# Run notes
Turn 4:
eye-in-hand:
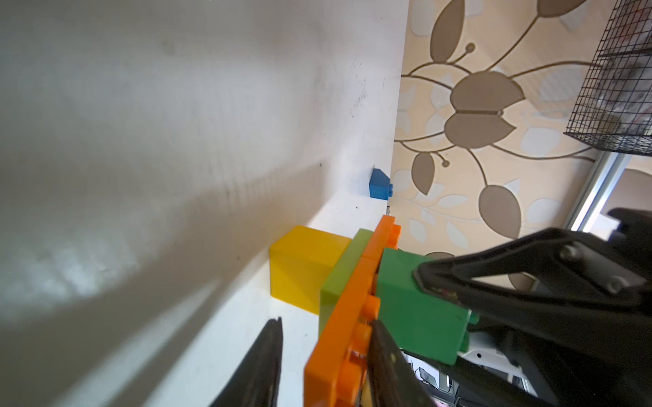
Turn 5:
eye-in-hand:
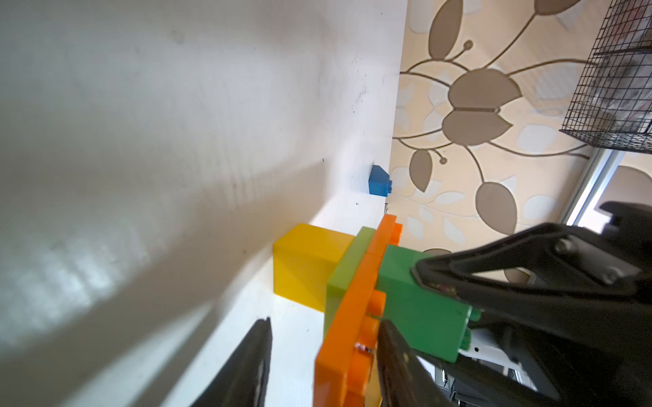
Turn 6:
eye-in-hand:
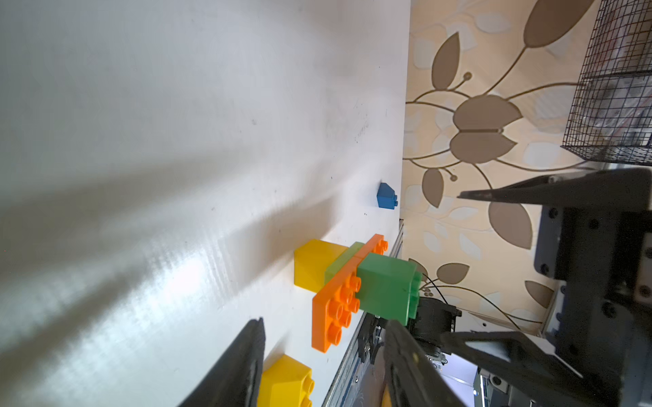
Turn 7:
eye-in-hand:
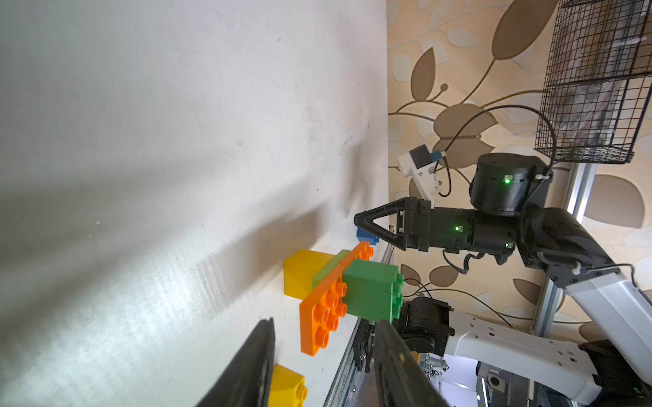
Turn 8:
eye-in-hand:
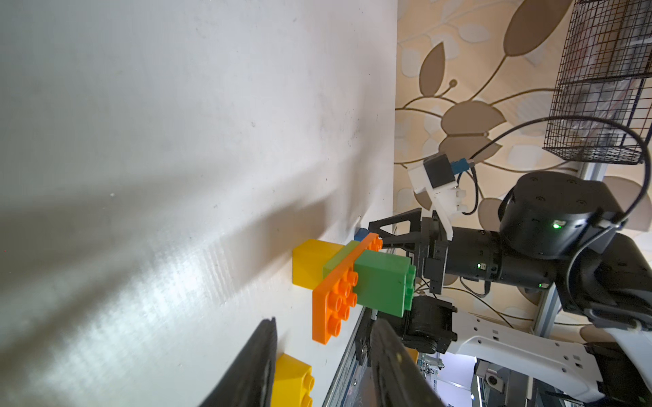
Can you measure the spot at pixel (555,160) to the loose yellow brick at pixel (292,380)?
68.6 centimetres
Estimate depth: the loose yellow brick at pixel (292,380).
17.4 centimetres
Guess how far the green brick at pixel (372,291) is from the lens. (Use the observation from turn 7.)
16.5 centimetres
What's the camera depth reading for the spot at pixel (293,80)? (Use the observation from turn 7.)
19.9 centimetres
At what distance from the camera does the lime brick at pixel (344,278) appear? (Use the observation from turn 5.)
10.1 centimetres
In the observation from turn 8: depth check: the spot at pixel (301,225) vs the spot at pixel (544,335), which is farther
the spot at pixel (544,335)
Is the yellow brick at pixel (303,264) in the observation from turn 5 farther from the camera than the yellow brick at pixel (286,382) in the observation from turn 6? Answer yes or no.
no
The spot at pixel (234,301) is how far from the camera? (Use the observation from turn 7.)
15.4 centimetres
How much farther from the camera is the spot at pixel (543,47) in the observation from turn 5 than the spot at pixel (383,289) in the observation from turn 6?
27.1 centimetres
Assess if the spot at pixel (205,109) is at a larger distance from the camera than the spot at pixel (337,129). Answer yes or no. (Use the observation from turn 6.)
no
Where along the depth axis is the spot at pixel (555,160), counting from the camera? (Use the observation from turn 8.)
51.9 centimetres
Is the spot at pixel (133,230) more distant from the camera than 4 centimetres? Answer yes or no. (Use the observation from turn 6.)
yes
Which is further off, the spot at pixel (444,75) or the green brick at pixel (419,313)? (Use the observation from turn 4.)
the spot at pixel (444,75)
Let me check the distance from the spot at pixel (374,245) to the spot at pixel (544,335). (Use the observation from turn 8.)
77.2 centimetres
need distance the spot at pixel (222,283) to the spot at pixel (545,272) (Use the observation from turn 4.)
14.7 centimetres
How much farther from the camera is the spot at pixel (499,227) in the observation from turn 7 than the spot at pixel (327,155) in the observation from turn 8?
5.8 centimetres
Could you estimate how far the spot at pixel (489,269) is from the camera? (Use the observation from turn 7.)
65.8 centimetres
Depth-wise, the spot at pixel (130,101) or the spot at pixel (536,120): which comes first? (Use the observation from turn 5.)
the spot at pixel (130,101)
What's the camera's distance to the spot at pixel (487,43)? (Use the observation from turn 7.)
50.4 centimetres
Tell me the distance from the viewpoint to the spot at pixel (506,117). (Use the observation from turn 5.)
49.2 centimetres
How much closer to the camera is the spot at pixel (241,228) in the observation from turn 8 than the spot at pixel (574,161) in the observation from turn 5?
33.4 centimetres
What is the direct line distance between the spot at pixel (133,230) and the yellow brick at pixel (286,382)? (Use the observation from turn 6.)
14.9 centimetres
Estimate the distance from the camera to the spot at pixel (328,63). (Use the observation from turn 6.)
20.6 centimetres
